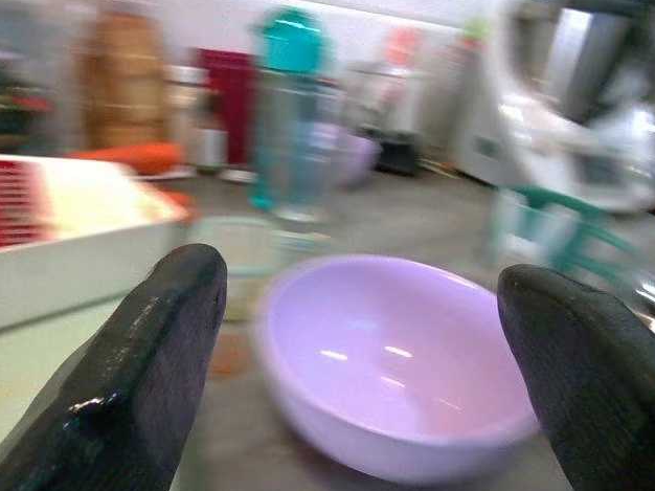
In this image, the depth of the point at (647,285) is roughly 17 inches.
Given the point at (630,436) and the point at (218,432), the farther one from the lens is the point at (218,432).
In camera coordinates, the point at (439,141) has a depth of 32 inches.
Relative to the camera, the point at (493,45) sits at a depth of 26 inches.
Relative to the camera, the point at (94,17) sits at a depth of 20 inches.
